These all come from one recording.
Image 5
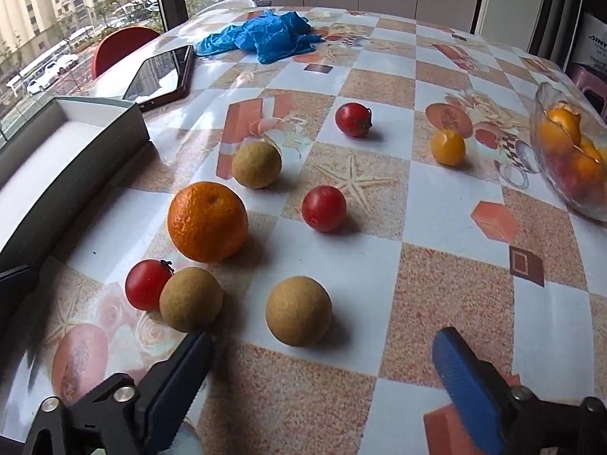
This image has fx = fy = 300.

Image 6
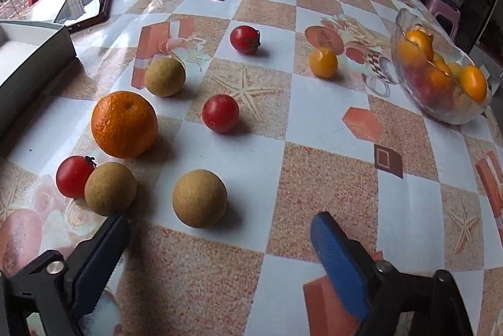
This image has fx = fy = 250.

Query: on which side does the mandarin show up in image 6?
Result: left
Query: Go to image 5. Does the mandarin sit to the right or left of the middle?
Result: left
